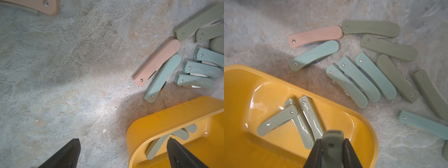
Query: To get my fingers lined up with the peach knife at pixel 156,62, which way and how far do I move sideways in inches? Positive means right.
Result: 2.2
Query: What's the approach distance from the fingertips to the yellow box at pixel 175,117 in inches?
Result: 2.4
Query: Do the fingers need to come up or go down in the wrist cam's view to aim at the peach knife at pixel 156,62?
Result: up
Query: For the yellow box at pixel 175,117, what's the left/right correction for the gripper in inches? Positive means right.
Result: 3.4
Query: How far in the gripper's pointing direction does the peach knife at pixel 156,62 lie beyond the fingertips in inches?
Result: 3.9
